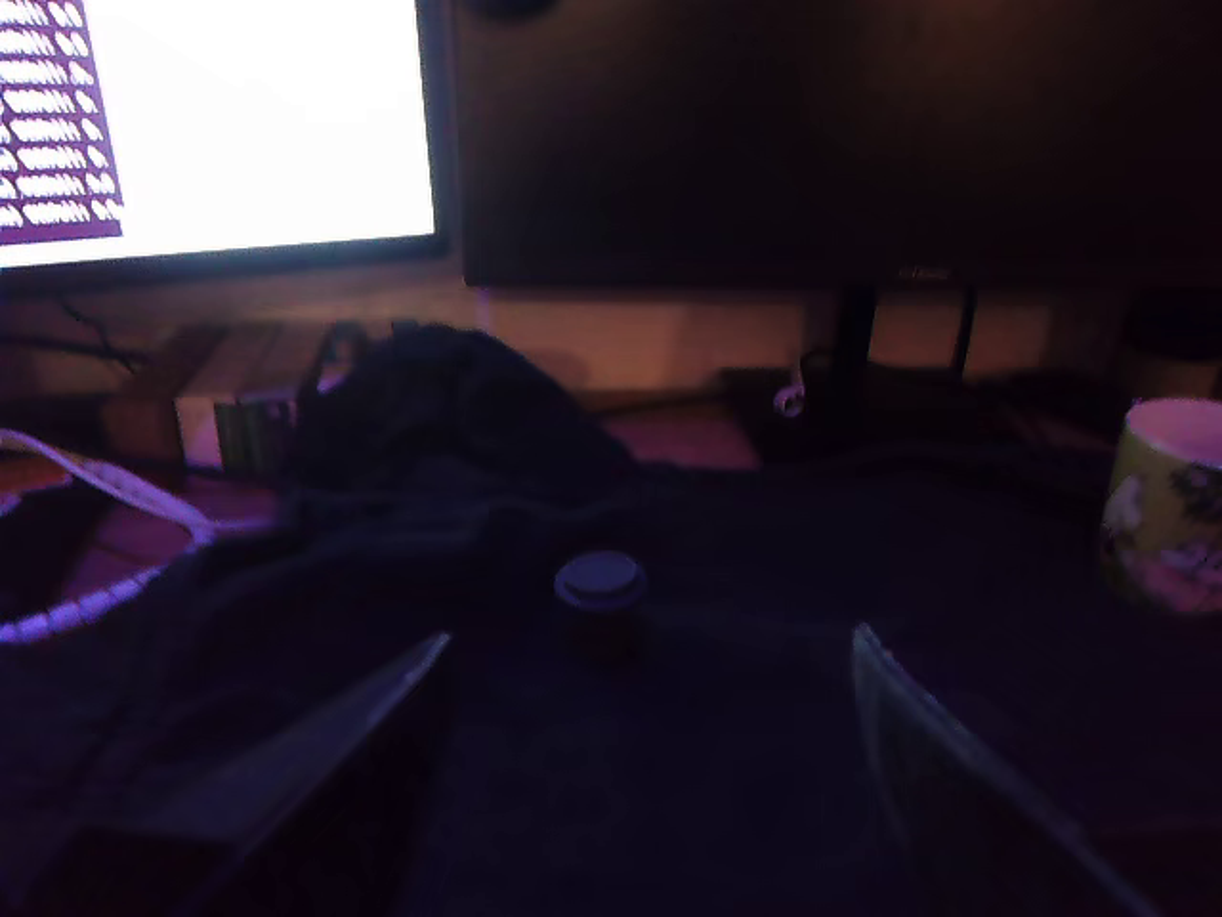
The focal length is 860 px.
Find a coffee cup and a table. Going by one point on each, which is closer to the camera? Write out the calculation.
Coffee cup: pixel (1165, 505), depth ≈ 37.4 cm
Table: pixel (726, 767), depth ≈ 30.0 cm
Compare the depths: 30.0 < 37.4
Answer: table
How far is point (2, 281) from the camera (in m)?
0.389
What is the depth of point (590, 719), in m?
0.320
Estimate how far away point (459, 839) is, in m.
0.271
